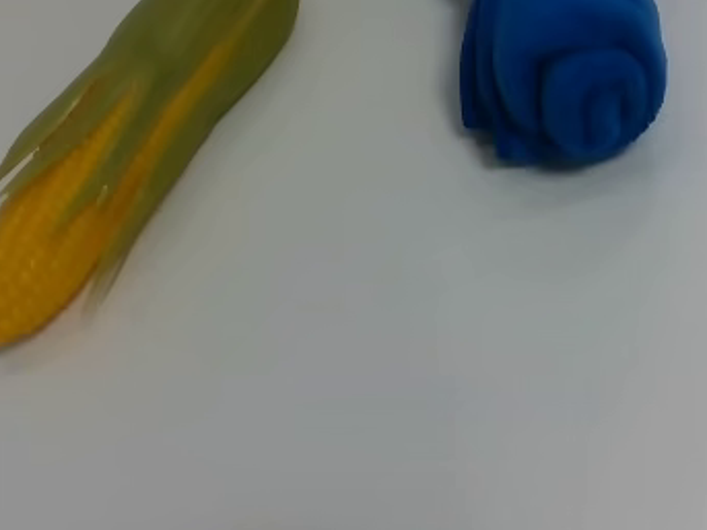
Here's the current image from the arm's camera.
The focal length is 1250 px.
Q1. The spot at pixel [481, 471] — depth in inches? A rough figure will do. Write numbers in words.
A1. Fourteen inches

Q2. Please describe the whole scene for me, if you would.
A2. An ear of corn, partly wrapped in its green husk, lies at the upper left of a plain, pale surface. A rolled-up blue cloth sits near the top right. The rest of the surface is empty.

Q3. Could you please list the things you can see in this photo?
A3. An ear of corn and a rolled blue cloth are on a pale surface.

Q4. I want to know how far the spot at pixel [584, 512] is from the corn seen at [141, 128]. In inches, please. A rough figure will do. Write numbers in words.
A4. Seven inches

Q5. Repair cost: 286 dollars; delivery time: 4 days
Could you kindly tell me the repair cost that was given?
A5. 286 dollars

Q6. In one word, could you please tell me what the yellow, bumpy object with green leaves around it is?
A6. Corn

